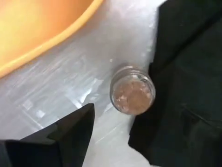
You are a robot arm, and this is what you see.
Quick one: fingertip distance to the yellow bin at pixel (22, 32)? Answer: 0.155 m
Which direction, up or down in its own view, must the hand go to point right at the black cloth at pixel (216, 70)? Answer: Up
Which side would I find the black cloth at pixel (216, 70) on relative to my fingers, left or right? Answer: Right
From the fingertips, how far forward (along the gripper axis) is the black cloth at pixel (216, 70)? Answer: 0.039 m
